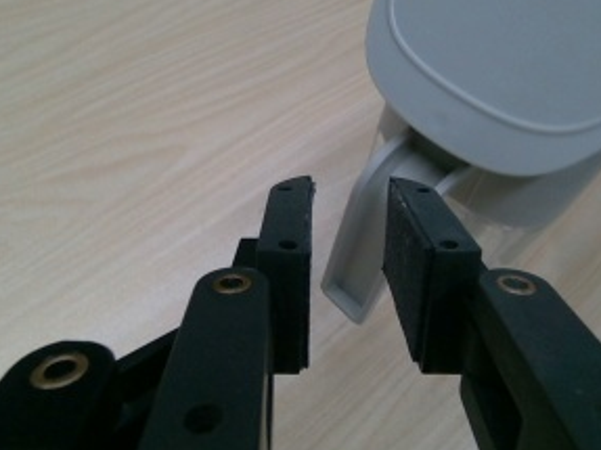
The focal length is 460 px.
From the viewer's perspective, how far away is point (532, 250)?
0.737 ft

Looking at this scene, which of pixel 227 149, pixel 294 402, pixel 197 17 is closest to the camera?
pixel 294 402

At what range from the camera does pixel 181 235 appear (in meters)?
0.214

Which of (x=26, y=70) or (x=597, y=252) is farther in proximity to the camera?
(x=26, y=70)

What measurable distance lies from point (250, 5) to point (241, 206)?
18.6 cm

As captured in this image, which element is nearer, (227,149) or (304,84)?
(227,149)

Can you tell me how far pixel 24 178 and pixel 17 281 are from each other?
0.058m

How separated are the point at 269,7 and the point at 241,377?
328mm

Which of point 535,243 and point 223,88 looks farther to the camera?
point 223,88

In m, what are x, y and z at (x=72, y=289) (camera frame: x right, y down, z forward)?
(-0.096, 0.027, 0.195)

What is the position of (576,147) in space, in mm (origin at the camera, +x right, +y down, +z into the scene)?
(71, -20, 113)

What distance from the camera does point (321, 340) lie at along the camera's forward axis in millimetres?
190

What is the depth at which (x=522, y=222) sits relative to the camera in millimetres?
141

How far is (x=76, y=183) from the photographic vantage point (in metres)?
0.227

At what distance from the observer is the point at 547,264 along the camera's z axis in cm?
22.0

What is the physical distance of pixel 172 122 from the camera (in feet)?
0.842

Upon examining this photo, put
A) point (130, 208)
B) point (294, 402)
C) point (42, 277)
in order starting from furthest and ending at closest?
point (130, 208), point (42, 277), point (294, 402)

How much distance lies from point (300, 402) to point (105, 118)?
0.184 meters

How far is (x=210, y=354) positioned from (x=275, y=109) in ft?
0.735

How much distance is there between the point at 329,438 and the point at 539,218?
0.353 feet

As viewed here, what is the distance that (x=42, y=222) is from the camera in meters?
0.212

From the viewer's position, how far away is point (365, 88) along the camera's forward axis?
288 millimetres

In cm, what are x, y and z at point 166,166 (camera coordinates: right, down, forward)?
(-6.9, -3.0, 23.8)
